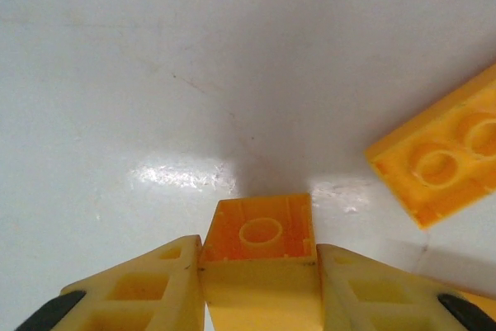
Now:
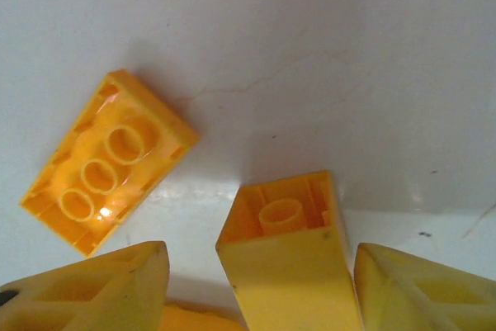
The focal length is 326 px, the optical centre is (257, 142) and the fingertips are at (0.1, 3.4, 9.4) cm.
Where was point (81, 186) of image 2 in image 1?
[457, 150]
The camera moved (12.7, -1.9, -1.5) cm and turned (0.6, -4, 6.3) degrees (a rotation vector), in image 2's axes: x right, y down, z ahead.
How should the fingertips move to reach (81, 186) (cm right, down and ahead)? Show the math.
Match in image 1: (457, 150)
Lens distortion: small
Without the rotation = (457, 150) rotated by (-0.6, 4, -6.3) degrees = (490, 130)
Parallax in x = 490 − 81 = 409 px
Pixels from centre = 490 − 257 = 233 px
Depth = (focal length × move right − pixels from centre × move ahead) ÷ parallax = (326 × 12.7 − 233 × (-1.5)) ÷ 409 = (4140.2 − (-349.5)) ÷ 409 = 4489.7 ÷ 409 = 11.0 cm
Right of the camera = (x − centre x) × depth ÷ focal length = (81 − 257) × 11.0 ÷ 326 = -5.9 cm
Down from the camera = (y − centre y) × depth ÷ focal length = (186 − 142) × 11.0 ÷ 326 = 1.5 cm
From the fingertips = (right, down, depth) − fingertips = (-5.9, 1.5, 11.0) − (0.1, 3.4, 9.4) = (-6.0, -1.9, 1.6) cm
Between the fingers? no
